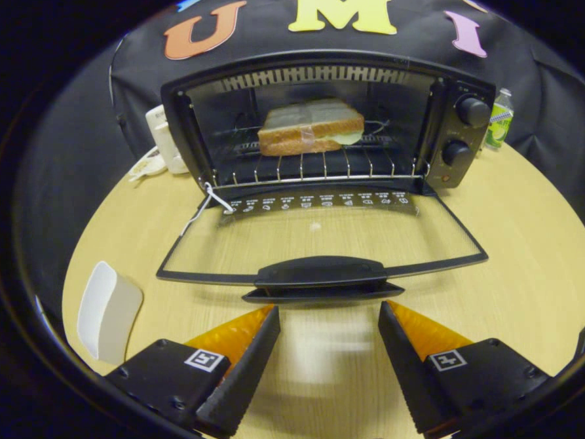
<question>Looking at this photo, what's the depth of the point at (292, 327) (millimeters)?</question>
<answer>153 millimeters.</answer>
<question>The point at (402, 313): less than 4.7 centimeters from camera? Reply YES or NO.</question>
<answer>NO.</answer>
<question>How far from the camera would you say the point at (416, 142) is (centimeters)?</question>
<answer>19.4 centimeters.</answer>
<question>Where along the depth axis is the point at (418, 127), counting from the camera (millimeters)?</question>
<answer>181 millimeters.</answer>
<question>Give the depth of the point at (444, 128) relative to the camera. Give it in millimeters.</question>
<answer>157 millimeters.</answer>
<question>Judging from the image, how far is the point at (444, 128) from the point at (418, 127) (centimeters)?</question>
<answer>3.2 centimeters.</answer>
